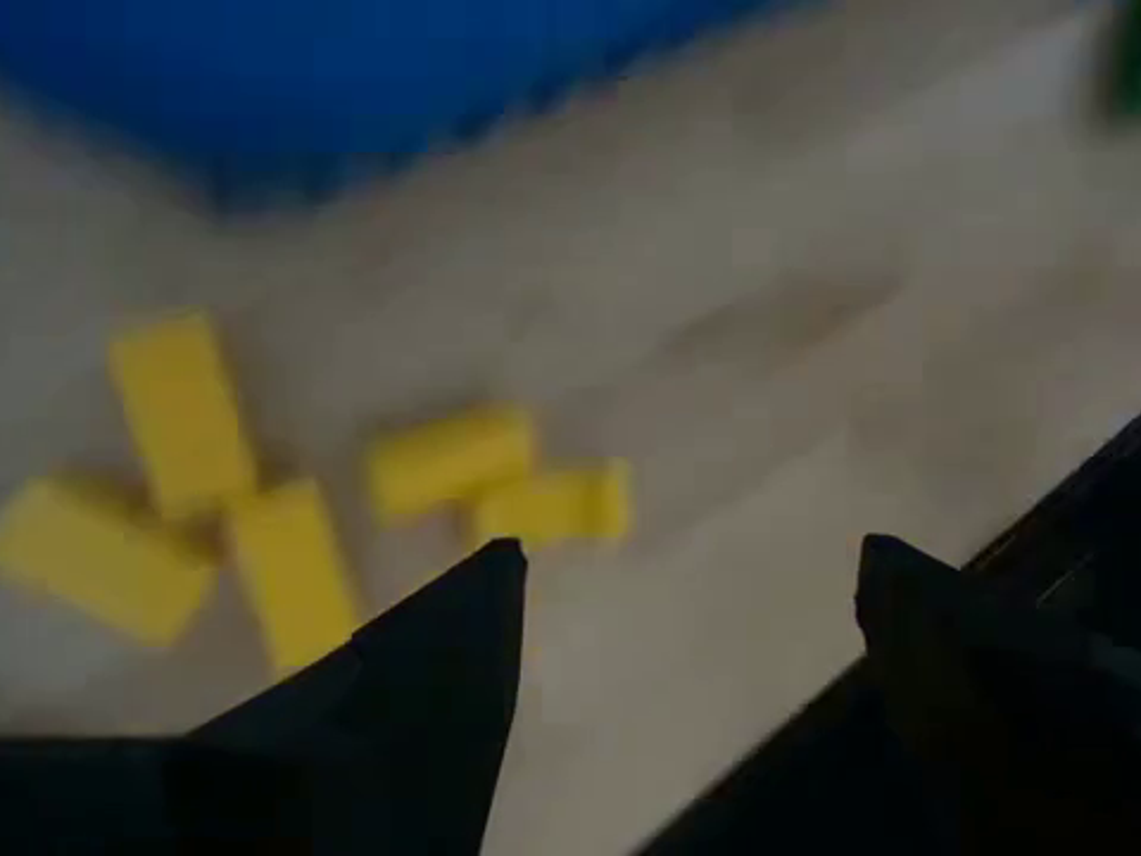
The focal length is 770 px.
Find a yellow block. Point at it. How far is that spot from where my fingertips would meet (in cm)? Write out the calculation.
Where the fingertips would meet: pixel (694, 568), depth ~ 11.0 cm
Yellow block: pixel (72, 545), depth ~ 21.9 cm
Forward = object depth - fingertip depth = 21.9 - 11.0 = 10.9 cm
Right of the fingertips ~ -16.9 cm
Down from the fingertips ~ 1.3 cm
Total distance = sqrt(forward**2 + right**2 + down**2) = sqrt(10.9**2 + (-16.9)**2 + 1.3**2) = 20.2 cm
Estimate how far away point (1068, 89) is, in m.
0.439
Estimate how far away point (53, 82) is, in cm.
22.8
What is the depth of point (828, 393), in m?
0.380
